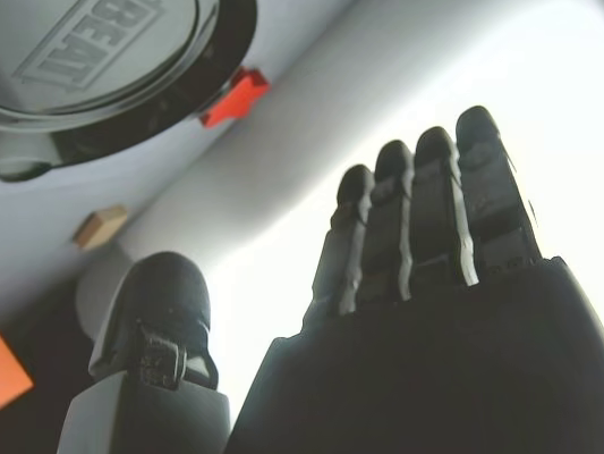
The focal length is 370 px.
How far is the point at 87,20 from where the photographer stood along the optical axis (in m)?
0.18

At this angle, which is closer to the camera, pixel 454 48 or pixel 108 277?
pixel 454 48

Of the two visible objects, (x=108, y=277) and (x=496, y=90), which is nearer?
(x=496, y=90)

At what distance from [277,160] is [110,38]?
0.20 metres

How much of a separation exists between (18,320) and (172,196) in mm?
314

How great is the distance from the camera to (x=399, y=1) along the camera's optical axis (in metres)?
0.30

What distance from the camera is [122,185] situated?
0.37 meters

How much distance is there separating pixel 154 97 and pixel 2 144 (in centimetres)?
8.5

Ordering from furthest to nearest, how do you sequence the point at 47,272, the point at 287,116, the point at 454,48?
1. the point at 47,272
2. the point at 287,116
3. the point at 454,48

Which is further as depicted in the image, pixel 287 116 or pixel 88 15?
pixel 287 116

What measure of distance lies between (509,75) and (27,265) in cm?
48.0

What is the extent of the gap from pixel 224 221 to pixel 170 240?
0.08m

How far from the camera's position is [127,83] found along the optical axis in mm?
235

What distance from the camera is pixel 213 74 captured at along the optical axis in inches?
10.01

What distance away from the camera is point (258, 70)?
1.028 feet

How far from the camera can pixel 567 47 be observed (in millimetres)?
269

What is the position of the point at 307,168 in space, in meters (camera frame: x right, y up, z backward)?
(0.006, 0.058, -0.378)

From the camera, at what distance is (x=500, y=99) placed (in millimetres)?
296

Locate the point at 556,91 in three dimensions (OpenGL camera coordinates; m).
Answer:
(0.204, 0.110, -0.281)

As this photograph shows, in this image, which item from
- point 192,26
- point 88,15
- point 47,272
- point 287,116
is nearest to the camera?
point 88,15

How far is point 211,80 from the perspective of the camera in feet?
0.84

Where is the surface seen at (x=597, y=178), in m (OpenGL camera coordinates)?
(0.254, 0.042, -0.293)

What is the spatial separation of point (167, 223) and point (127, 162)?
0.14 meters
